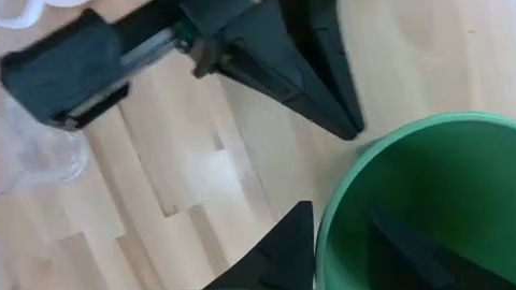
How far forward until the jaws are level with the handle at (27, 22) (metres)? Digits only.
0.28
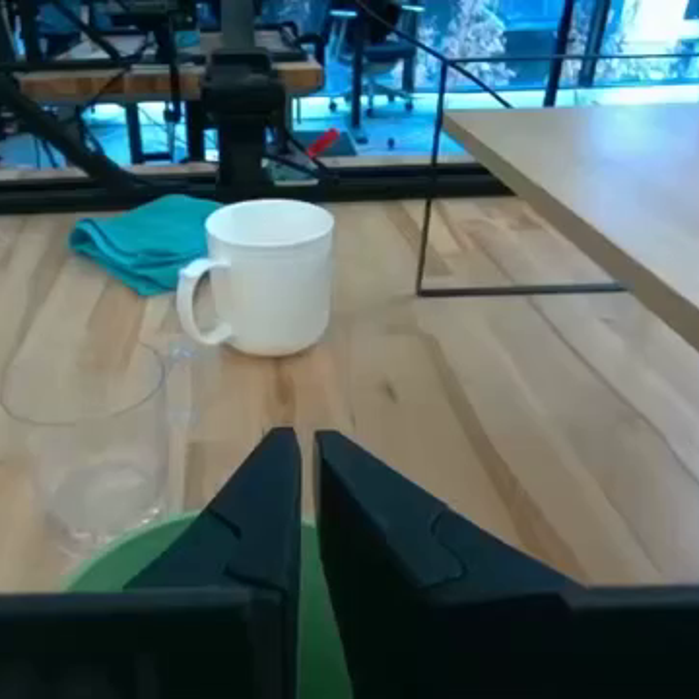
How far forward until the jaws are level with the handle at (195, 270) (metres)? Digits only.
0.29
